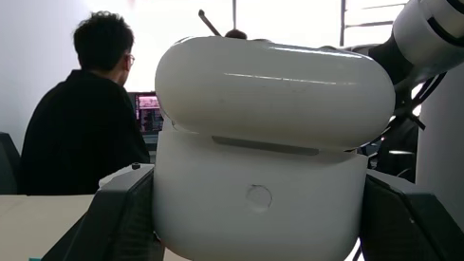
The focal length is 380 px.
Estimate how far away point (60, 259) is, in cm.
6.4
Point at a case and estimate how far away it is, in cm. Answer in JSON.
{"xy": [263, 184], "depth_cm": 8.4}
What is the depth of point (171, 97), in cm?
7.9
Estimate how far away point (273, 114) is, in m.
0.076
